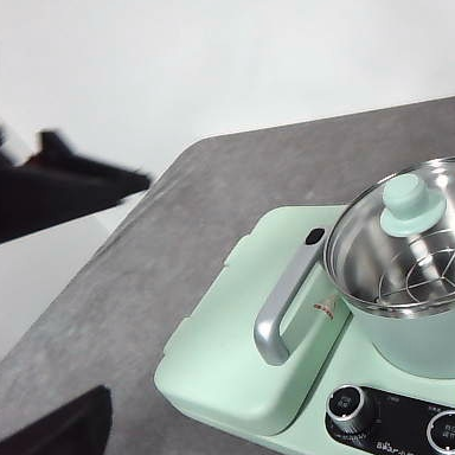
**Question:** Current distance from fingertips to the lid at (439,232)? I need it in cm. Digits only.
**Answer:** 29.8

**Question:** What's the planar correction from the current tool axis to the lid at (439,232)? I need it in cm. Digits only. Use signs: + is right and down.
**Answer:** 11.2, 4.3

